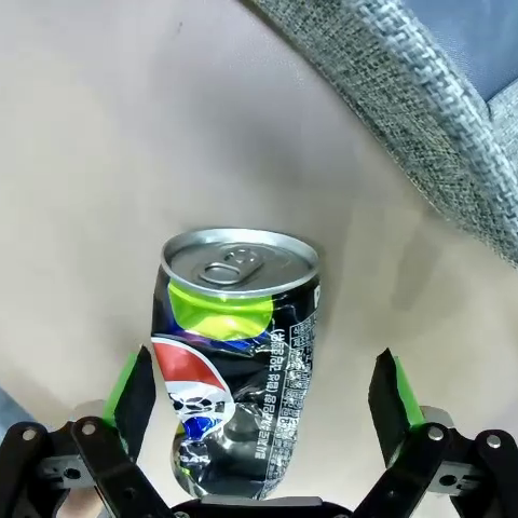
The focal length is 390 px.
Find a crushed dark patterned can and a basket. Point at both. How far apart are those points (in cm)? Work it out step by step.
Crushed dark patterned can: pixel (239, 345), depth ≈ 11.2 cm
Basket: pixel (457, 130), depth ≈ 5.3 cm
Difference across the image ≈ 5.7 cm
Depth difference = 11.2 - 5.3 = 5.9 cm
Distance = √(difference across the image² + depth difference²) = √(5.7² + 5.9²) = 8.2 cm
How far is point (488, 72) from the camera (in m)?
0.105
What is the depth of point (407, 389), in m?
0.113
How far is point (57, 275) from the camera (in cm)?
16.6
